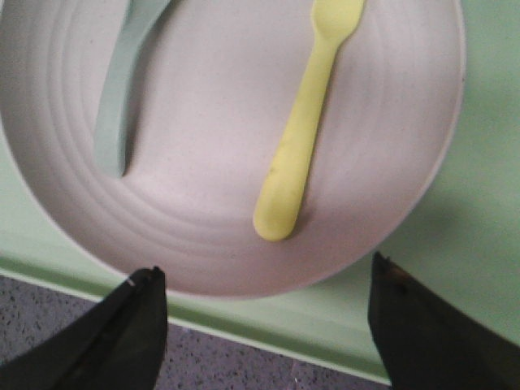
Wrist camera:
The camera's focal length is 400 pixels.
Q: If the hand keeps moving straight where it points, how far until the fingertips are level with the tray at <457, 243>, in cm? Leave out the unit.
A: 9.3
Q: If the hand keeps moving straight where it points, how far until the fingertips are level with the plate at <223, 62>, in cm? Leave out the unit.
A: 13.1
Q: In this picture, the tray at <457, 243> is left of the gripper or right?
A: right
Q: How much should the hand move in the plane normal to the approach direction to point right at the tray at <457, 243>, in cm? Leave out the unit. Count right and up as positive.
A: [10.3, -3.3]
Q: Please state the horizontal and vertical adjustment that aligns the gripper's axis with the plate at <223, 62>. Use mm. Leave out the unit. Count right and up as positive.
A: [-23, 57]
